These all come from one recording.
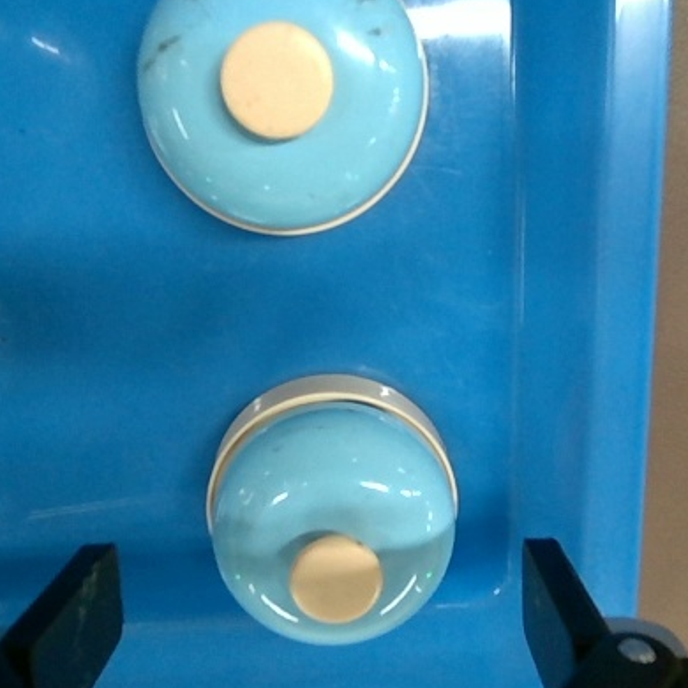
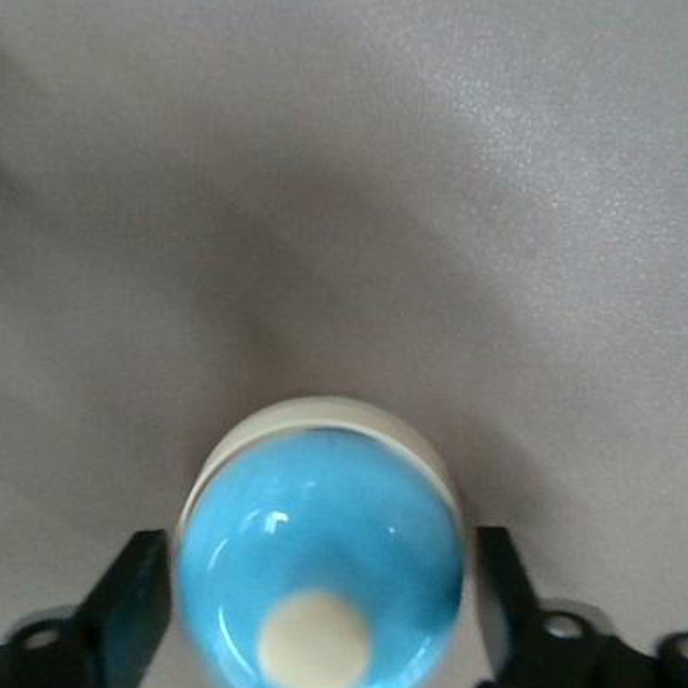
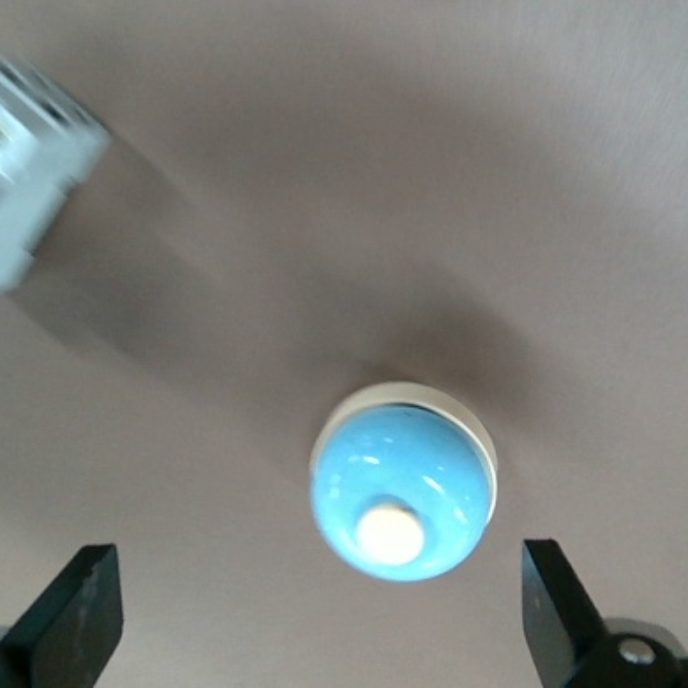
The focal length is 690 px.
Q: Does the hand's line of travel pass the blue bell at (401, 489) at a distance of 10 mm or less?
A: no
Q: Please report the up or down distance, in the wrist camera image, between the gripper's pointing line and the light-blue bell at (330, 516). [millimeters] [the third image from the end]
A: 15 mm up in the wrist view.
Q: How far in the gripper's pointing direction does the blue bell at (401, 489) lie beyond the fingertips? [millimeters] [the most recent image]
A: Approximately 41 mm.
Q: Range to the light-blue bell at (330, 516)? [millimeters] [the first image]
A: 149 mm from the camera.
